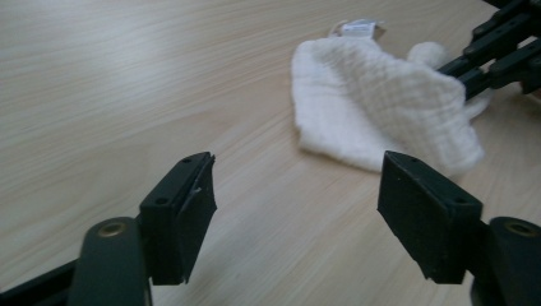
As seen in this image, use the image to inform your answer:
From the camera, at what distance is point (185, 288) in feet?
0.424

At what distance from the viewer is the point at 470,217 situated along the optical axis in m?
0.065

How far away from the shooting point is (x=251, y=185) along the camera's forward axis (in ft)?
0.549

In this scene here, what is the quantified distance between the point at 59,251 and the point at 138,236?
3.74 inches

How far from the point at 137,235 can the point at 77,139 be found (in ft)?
0.429

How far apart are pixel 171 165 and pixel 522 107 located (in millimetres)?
340

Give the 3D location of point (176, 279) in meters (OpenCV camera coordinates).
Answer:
(-0.024, 0.033, 0.071)

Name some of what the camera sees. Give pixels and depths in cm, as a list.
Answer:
- cloth [382,109]: 20.8 cm

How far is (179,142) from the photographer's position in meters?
0.175

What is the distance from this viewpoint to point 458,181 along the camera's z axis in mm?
203

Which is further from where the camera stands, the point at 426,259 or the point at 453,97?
the point at 453,97

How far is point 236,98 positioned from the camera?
0.208 metres

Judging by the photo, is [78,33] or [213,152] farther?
[78,33]

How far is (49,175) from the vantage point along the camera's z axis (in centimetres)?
14.7

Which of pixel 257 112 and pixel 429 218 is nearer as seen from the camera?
pixel 429 218

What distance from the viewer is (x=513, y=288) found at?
50 mm

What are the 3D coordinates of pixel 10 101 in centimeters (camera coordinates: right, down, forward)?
(-15.9, -3.2, 16.9)

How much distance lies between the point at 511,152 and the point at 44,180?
336 millimetres
